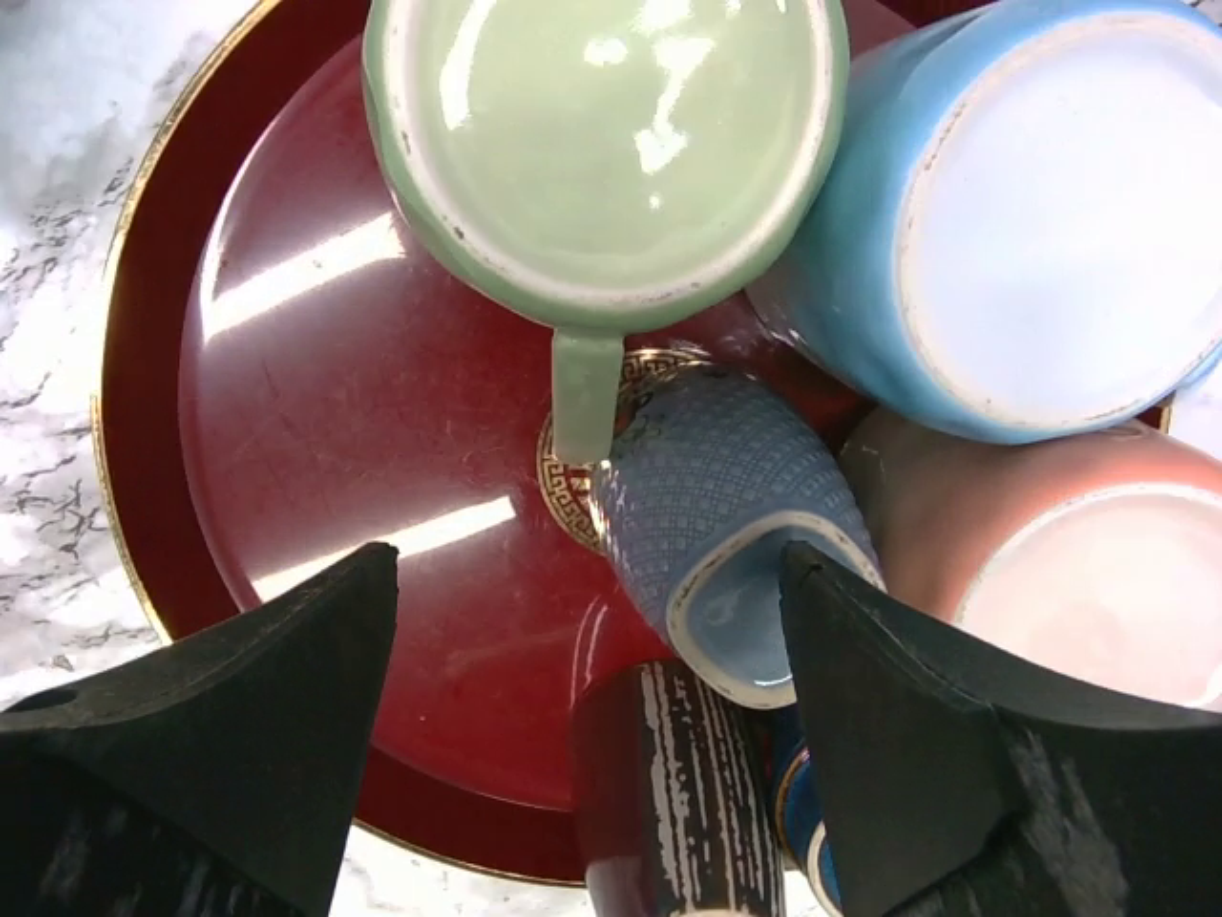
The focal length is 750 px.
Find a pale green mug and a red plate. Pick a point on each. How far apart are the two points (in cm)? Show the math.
Pale green mug: pixel (608, 163), depth ≈ 11.7 cm
Red plate: pixel (358, 402), depth ≈ 22.0 cm
Offset across the image ≈ 8.0 cm
Depth offset = 22.0 - 11.7 = 10.3 cm
Straight-line distance = √(offset across the image² + depth offset²) = √(8.0² + 10.3²) = 13.0 cm
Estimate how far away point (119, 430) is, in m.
0.20
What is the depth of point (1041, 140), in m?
0.13
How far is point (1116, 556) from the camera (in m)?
0.15
